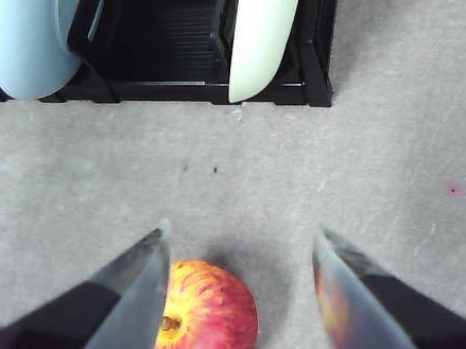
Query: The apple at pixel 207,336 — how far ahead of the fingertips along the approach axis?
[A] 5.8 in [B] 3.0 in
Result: B
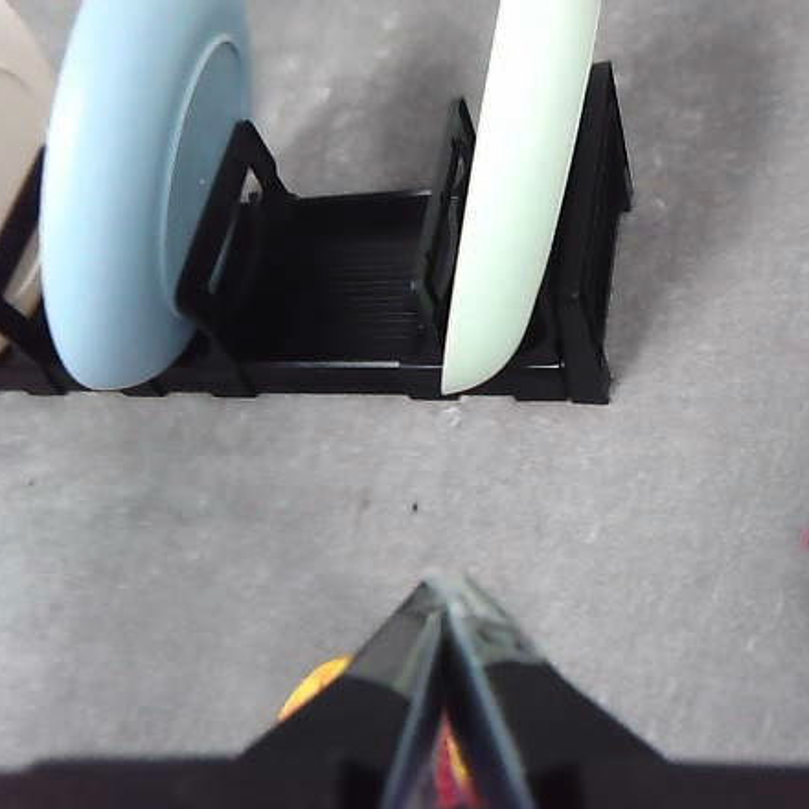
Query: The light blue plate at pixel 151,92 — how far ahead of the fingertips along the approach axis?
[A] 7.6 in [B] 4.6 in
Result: A
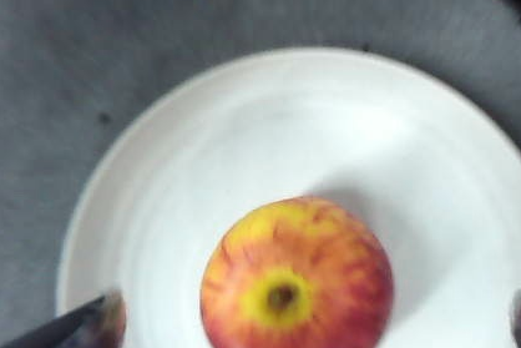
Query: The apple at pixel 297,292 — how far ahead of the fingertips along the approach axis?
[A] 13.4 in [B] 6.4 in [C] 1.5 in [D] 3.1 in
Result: C
